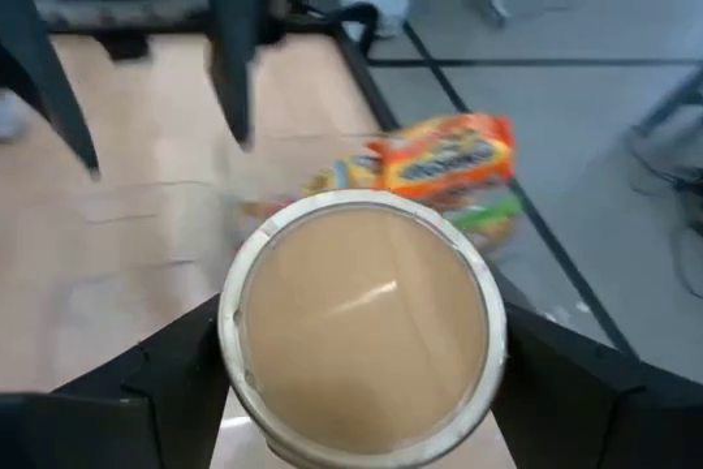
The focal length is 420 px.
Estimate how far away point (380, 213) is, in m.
0.097
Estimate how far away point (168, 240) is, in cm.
43.9
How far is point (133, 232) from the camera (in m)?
0.437
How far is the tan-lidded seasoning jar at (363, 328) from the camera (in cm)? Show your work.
Actual size: about 5.8 cm
Endpoints: (218, 328), (505, 328)
Apparent size = 505 - 218 = 287 px
Distance = focal length * actual size / apparent size = 420 * 5.8 / 287 = 8.5 cm
